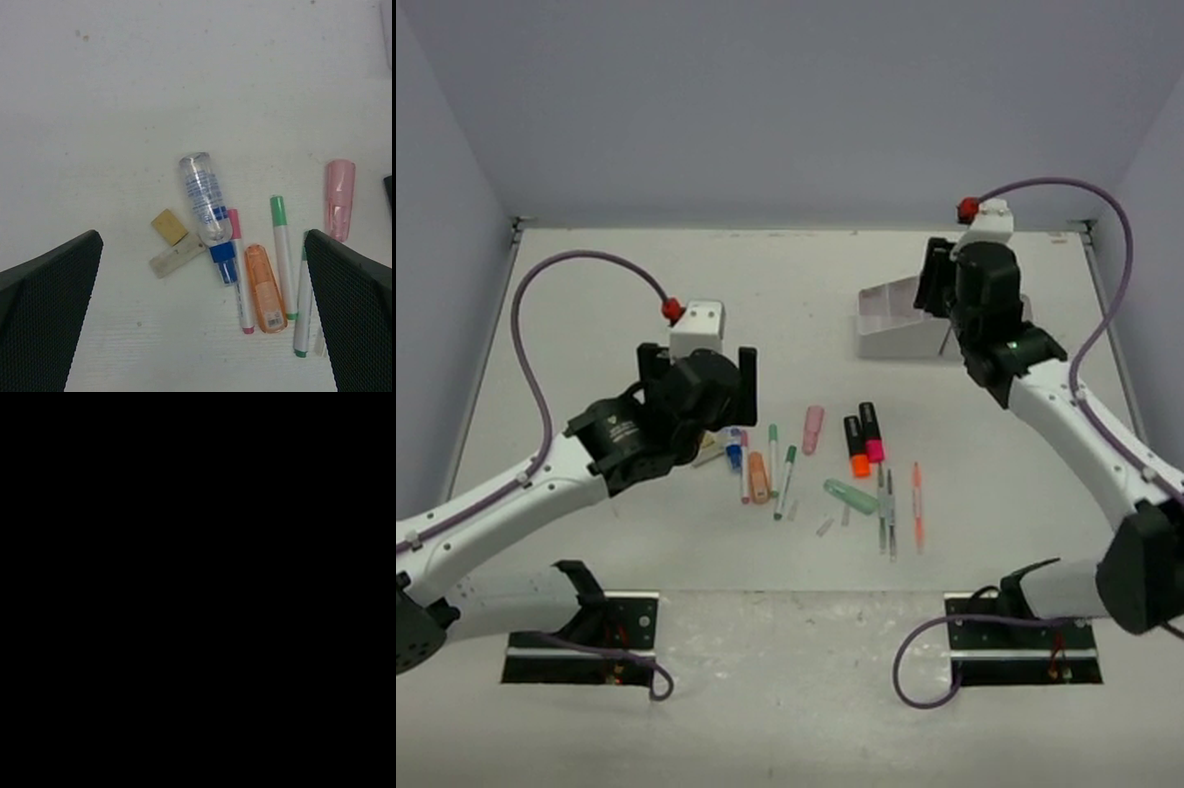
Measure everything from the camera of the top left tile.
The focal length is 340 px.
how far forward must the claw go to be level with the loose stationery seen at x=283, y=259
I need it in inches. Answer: ~4.0 inches
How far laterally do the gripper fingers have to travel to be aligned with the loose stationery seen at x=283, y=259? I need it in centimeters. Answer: 7.4 centimeters right
